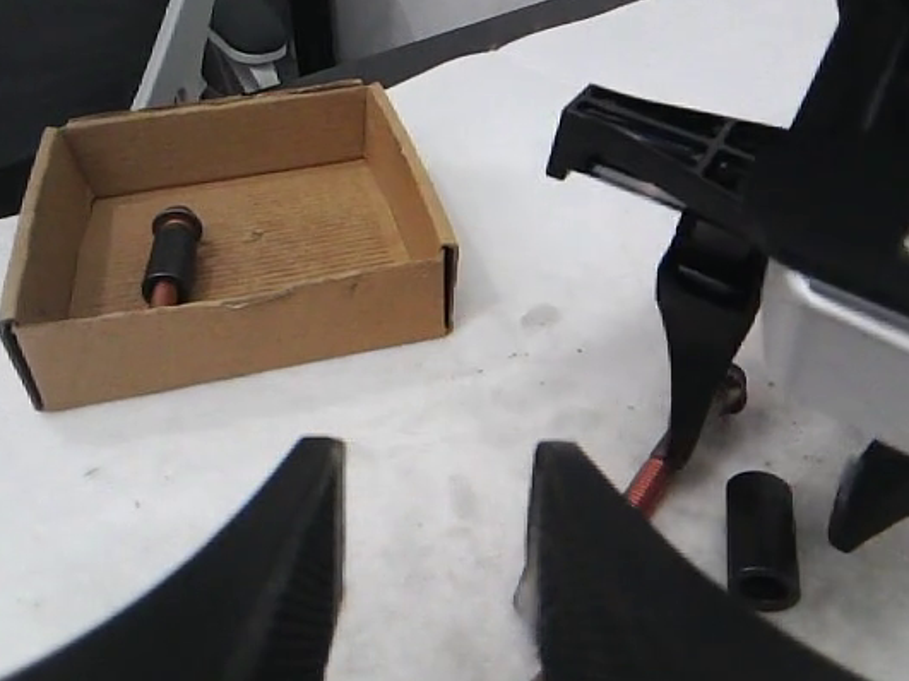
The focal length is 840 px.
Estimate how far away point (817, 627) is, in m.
0.221
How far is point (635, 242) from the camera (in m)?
0.369
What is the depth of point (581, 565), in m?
0.094
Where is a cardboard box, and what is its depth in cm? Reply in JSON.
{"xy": [329, 247], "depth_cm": 37.3}
